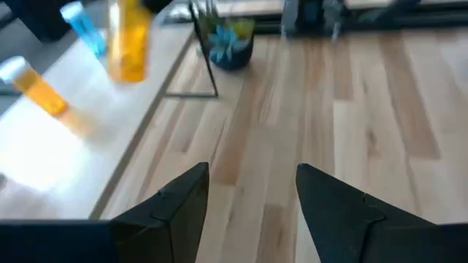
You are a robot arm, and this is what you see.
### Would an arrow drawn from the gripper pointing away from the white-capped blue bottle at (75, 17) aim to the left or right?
Right

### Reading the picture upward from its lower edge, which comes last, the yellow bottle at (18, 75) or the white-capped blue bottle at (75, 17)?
The white-capped blue bottle

